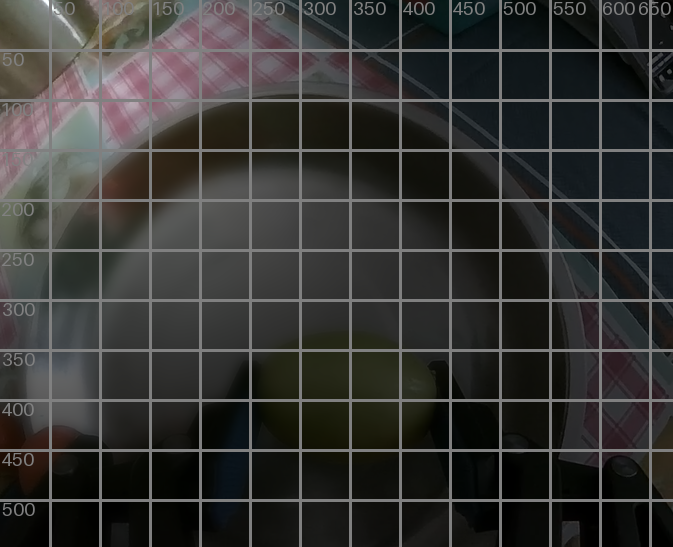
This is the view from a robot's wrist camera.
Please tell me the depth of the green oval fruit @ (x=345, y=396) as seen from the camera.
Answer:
About 94 millimetres.
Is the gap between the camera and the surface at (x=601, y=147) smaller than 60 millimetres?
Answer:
No.
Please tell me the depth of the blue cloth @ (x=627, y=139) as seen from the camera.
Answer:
About 158 millimetres.
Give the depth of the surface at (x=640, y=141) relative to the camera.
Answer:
About 156 millimetres.
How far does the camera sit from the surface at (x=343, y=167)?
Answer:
About 163 millimetres.
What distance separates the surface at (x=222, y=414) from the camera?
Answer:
About 89 millimetres.
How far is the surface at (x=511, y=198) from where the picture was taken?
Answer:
About 123 millimetres.
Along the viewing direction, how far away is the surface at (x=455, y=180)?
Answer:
About 137 millimetres.
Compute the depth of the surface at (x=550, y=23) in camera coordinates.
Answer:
About 187 millimetres.
